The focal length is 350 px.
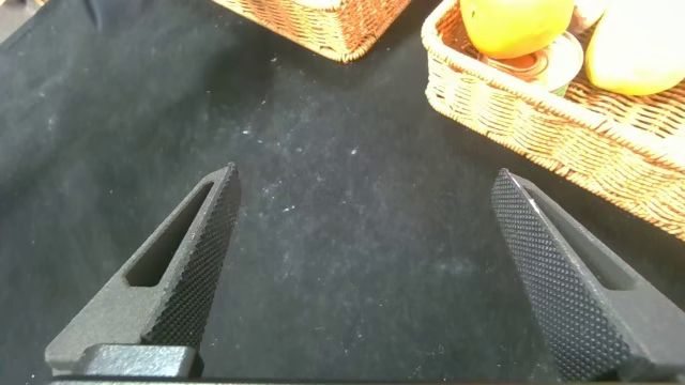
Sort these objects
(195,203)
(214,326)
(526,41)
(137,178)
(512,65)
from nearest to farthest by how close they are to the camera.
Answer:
(195,203) < (526,41) < (512,65) < (214,326) < (137,178)

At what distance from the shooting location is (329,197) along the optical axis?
0.953 ft

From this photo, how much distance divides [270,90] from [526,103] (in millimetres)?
240

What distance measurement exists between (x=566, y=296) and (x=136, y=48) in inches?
20.87

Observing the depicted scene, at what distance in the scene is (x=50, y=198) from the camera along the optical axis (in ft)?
1.239

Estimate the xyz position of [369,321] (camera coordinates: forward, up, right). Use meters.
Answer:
(0.243, -0.088, 0.021)

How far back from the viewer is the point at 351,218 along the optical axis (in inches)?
10.93

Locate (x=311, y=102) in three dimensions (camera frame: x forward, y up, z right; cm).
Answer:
(33.6, 9.1, -2.7)

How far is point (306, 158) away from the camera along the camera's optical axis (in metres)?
0.312

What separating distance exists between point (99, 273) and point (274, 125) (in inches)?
8.41

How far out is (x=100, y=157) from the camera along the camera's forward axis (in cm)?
38.2

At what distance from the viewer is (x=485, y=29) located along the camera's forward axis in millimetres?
222

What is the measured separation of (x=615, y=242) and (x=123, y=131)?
0.465 metres

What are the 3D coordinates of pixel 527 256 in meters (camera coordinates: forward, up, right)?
(0.098, -0.017, 0.053)

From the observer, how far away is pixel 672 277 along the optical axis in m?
0.207

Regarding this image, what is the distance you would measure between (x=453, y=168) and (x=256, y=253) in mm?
173

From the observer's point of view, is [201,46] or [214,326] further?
[201,46]

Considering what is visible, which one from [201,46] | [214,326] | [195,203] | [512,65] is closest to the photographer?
[195,203]

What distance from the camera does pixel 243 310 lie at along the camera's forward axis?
27.0cm

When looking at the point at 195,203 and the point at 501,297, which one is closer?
the point at 195,203

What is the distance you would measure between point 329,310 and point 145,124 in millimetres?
296

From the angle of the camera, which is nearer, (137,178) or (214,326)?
(214,326)

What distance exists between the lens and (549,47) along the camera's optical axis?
24.0 cm
